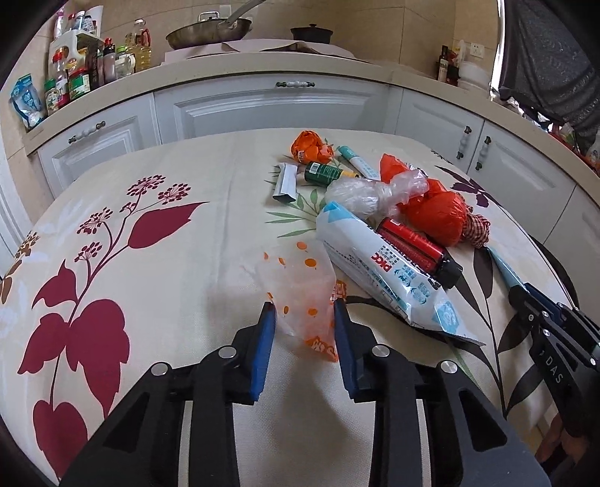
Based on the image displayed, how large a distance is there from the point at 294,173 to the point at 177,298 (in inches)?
6.80

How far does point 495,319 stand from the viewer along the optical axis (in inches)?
4.94

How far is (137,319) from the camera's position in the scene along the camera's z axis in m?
0.115

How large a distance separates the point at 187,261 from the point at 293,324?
9.3 cm

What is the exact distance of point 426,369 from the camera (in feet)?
0.214

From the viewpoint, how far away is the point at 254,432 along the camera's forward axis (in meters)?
0.081

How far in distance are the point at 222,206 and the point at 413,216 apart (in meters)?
0.173

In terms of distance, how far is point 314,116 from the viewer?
650 millimetres

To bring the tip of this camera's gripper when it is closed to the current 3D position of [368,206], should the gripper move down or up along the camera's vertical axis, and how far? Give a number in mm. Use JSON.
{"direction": "up", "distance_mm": 68}

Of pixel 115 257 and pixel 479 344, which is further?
pixel 115 257

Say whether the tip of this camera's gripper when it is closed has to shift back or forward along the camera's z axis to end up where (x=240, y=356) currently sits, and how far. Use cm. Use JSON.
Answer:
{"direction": "back", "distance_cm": 5.8}

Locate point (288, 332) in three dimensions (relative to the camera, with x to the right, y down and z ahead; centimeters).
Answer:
(-0.8, 4.3, 11.8)

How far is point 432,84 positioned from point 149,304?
0.874m

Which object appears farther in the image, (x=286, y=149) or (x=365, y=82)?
(x=365, y=82)

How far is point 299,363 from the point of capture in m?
0.109

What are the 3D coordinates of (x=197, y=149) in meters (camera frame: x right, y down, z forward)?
(-0.170, -0.164, 0.317)

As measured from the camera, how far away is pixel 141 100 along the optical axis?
36.2 cm

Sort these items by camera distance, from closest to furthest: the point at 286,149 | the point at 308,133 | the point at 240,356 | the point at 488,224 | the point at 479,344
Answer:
1. the point at 240,356
2. the point at 479,344
3. the point at 488,224
4. the point at 308,133
5. the point at 286,149

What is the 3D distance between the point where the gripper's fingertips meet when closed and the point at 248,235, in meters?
0.077

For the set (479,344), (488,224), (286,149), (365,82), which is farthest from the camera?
(365,82)

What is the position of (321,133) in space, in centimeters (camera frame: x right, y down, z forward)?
(3.4, -21.8, 38.4)

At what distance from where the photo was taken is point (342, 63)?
53.2cm

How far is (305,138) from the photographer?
0.255 meters

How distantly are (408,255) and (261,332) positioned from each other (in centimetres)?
11.5

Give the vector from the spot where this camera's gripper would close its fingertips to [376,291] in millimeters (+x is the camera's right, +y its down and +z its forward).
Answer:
(44, -11, 2)

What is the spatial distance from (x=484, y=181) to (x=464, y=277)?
61.3cm

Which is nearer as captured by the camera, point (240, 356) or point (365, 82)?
point (240, 356)
